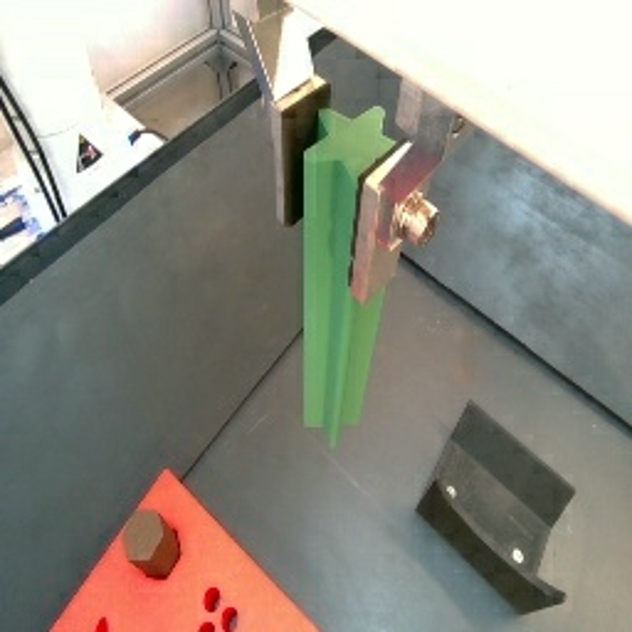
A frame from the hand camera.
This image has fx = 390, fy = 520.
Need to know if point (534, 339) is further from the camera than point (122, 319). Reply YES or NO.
YES.
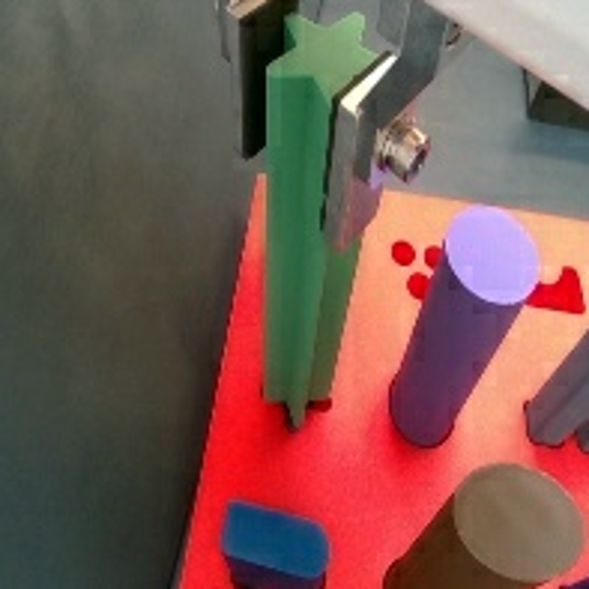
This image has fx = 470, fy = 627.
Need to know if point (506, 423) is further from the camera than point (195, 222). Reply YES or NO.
NO.
